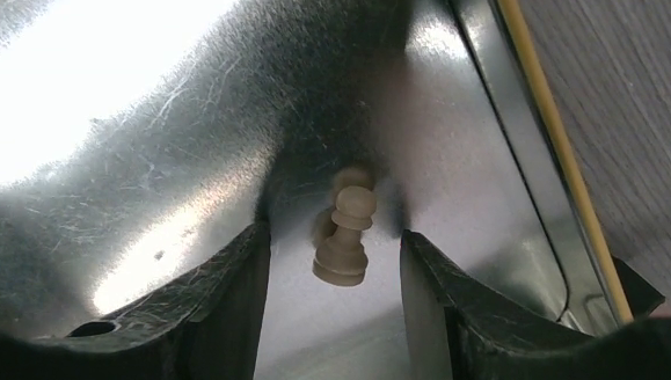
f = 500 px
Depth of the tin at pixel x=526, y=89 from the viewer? 5.6 inches
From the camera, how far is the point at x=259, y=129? 5.5 inches
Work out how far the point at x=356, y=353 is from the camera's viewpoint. 7.2 inches
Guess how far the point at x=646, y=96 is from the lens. 5.8 inches
